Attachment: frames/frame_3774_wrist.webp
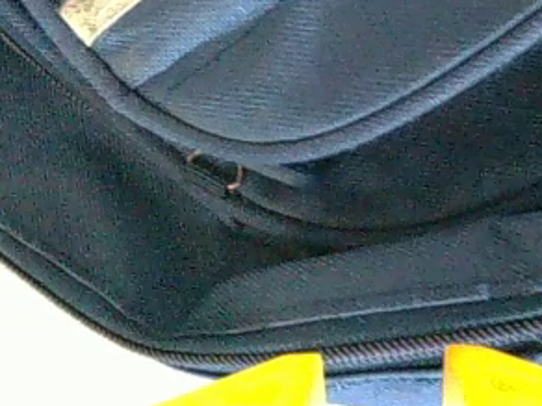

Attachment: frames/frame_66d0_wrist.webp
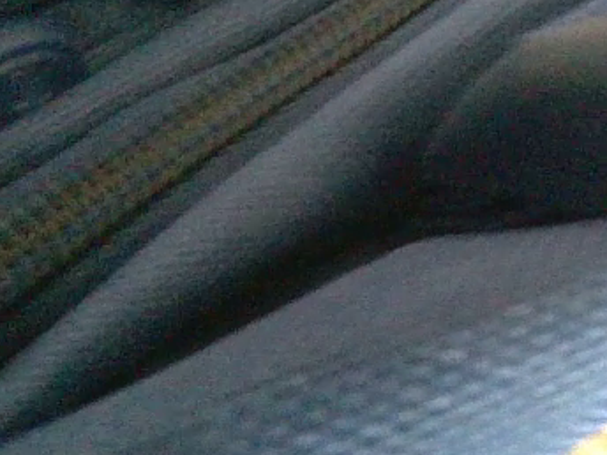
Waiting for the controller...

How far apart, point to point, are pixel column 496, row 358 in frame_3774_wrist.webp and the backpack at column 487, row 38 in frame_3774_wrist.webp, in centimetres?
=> 5.4
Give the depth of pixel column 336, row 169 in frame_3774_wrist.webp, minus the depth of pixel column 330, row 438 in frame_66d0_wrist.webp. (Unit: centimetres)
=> 10.5
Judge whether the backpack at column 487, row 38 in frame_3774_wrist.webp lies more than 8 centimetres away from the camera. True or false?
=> True
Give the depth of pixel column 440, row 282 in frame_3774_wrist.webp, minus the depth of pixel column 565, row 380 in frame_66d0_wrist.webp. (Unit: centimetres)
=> 8.0
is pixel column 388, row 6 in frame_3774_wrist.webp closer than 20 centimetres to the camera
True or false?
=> True
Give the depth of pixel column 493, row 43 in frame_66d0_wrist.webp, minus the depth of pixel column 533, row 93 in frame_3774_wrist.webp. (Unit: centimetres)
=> -4.7
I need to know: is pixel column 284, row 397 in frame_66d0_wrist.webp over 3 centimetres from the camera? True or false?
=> True
